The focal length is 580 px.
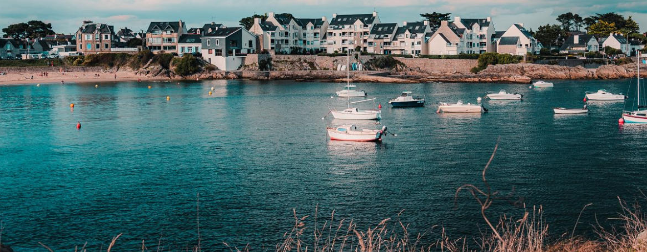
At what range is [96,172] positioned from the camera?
32693 millimetres

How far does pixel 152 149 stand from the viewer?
131 feet

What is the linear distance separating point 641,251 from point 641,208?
18.3m

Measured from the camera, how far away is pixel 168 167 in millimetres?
33605

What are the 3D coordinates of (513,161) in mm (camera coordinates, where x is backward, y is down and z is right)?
(-33166, 2067, 10939)

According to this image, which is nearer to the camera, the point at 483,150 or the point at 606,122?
the point at 483,150

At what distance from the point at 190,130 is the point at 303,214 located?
2653cm

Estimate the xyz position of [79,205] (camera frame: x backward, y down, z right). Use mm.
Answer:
(-25962, 3417, -10510)

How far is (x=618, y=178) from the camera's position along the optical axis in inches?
1119

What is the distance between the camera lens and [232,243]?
67.5 ft

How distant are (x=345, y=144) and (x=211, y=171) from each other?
11.6 meters

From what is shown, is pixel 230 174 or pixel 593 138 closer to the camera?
pixel 230 174

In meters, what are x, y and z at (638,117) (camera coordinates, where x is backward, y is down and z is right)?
(-47.40, -0.66, 26.31)

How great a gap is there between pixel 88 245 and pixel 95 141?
81.8 ft

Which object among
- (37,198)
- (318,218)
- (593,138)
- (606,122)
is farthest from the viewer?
(606,122)

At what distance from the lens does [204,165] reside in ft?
112

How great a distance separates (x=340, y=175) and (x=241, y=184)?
5.29m

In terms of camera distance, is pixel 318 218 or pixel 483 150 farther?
pixel 483 150

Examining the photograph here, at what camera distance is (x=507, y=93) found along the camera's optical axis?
75606mm

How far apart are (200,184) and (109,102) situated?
4855 centimetres

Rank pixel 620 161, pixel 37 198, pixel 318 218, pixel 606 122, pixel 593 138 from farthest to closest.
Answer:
1. pixel 606 122
2. pixel 593 138
3. pixel 620 161
4. pixel 37 198
5. pixel 318 218

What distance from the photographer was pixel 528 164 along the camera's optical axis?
32.1 meters

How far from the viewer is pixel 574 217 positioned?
22.1 meters
